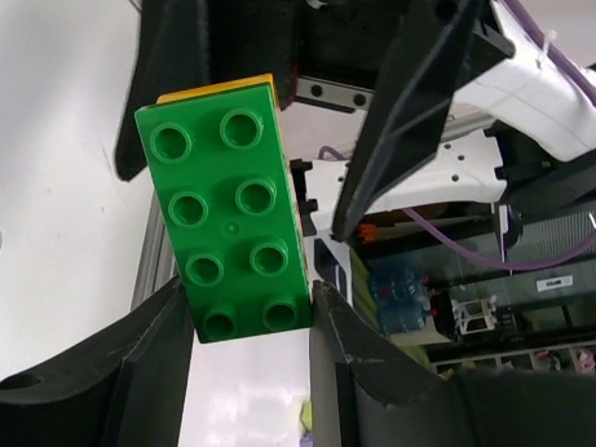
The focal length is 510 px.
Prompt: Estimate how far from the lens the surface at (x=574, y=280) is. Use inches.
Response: 177.6 in

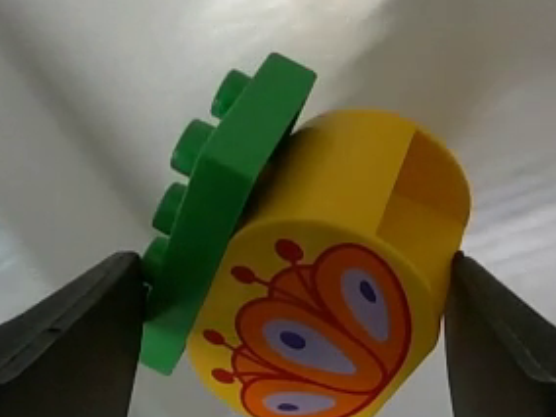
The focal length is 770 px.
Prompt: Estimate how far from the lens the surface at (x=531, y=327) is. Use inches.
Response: 4.1 in

